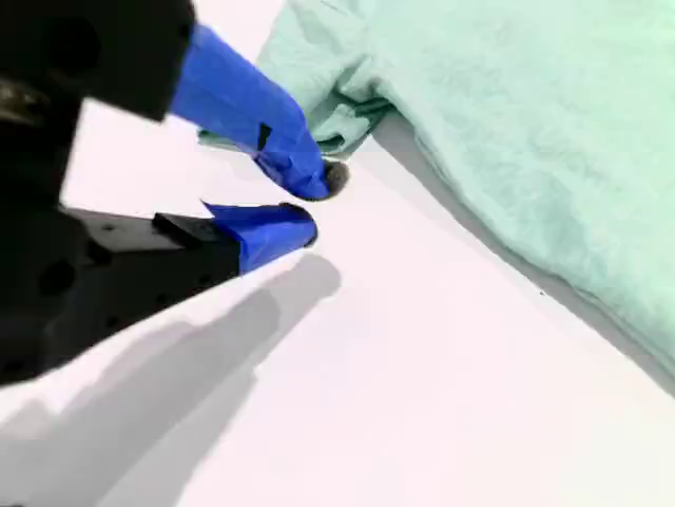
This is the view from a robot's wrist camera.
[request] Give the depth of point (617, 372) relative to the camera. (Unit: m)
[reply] Around 0.123 m.
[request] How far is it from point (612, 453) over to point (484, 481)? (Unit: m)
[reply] Looks like 0.031 m.
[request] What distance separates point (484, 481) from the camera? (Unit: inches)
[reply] The depth is 4.5 in.
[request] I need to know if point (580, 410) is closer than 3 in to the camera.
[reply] Nope.
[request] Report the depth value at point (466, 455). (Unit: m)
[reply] 0.119 m.
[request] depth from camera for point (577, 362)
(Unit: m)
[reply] 0.126 m or so.
